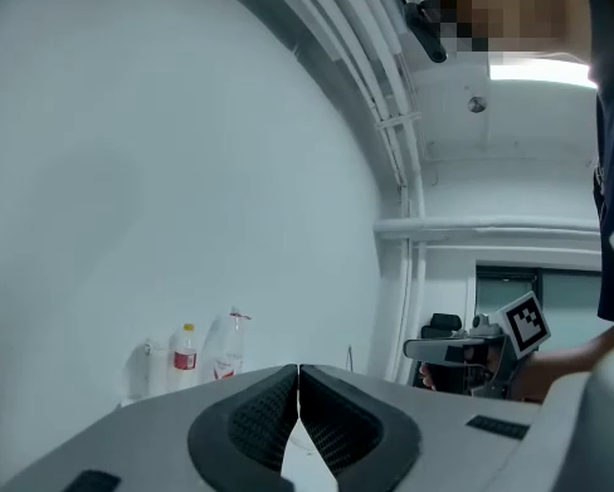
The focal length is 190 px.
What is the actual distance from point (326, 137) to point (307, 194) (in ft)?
1.838

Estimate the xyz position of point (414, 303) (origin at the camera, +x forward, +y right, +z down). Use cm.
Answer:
(188.0, 119.5, 61.0)

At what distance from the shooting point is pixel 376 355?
2.034m

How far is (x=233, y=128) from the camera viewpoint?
2.187ft

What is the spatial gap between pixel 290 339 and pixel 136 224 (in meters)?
0.797

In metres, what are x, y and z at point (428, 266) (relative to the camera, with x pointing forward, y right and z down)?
(2.037, 1.436, 0.206)

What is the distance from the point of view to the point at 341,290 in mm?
1358

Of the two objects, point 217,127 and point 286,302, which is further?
point 286,302

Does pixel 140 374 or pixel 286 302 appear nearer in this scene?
pixel 140 374

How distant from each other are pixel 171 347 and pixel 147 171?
0.510 meters

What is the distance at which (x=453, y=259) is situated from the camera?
1.926 meters

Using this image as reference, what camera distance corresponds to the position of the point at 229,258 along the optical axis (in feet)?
2.078

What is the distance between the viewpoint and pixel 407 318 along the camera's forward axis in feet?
6.200

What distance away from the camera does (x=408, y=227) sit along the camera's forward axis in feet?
6.252

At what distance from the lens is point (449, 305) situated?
180.4 centimetres

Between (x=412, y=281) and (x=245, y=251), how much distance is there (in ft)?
6.580

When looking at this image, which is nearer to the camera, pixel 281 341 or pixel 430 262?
pixel 281 341

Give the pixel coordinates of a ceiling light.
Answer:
(537, 72)
